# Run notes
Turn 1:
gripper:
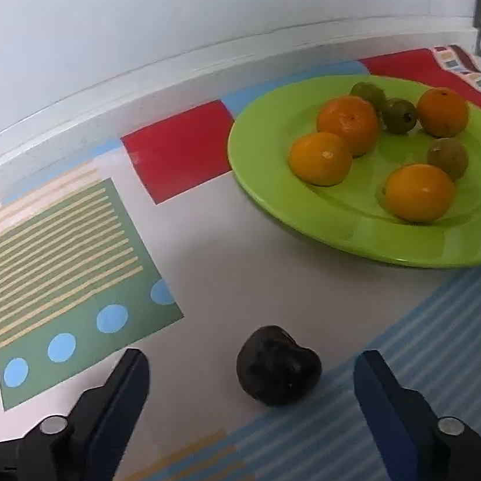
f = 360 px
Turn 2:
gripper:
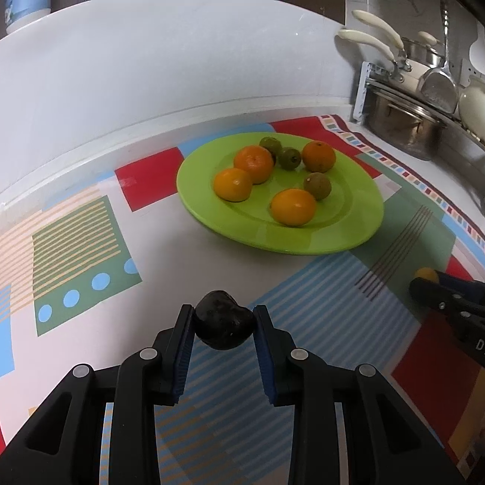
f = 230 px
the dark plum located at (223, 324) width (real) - 2.9 centimeters
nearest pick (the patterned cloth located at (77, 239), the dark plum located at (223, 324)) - The dark plum
